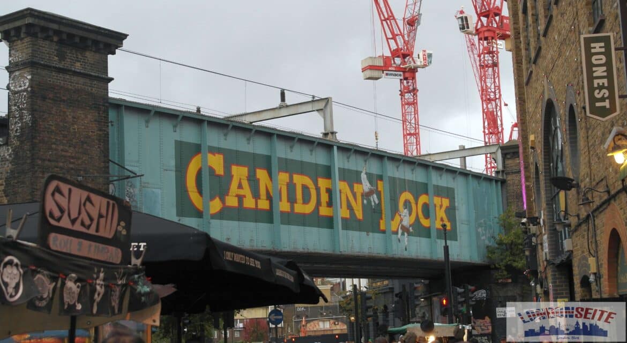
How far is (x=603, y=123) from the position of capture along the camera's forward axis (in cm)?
1455

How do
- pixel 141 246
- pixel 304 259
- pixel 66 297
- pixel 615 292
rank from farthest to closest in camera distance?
pixel 304 259, pixel 615 292, pixel 141 246, pixel 66 297

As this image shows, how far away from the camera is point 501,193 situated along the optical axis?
42719 mm

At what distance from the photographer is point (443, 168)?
127ft

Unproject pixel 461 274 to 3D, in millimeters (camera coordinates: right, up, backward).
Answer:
(7916, -5511, -44969)

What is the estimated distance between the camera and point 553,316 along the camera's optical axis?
375 inches

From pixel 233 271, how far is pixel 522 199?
34.7 metres

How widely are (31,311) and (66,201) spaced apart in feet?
4.27

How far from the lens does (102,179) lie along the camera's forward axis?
23812 millimetres

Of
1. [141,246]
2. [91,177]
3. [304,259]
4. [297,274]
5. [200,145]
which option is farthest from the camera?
[304,259]

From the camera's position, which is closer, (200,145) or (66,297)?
(66,297)

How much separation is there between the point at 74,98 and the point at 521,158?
56.6 feet

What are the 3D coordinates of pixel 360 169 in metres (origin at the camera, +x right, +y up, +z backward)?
(1.90, 0.10, -34.06)

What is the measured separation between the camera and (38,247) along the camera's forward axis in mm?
5625

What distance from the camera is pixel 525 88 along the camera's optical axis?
26.5 metres

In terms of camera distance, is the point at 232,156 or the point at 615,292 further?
the point at 232,156

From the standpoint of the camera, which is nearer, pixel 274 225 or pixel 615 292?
pixel 615 292

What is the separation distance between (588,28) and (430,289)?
37.5 meters

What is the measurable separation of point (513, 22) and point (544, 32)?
28.6 ft

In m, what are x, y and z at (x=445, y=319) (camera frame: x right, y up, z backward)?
(7.62, -8.55, -48.75)

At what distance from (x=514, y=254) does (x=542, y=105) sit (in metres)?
19.8

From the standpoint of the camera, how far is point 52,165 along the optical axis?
22625mm

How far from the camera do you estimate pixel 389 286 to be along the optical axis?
6022cm
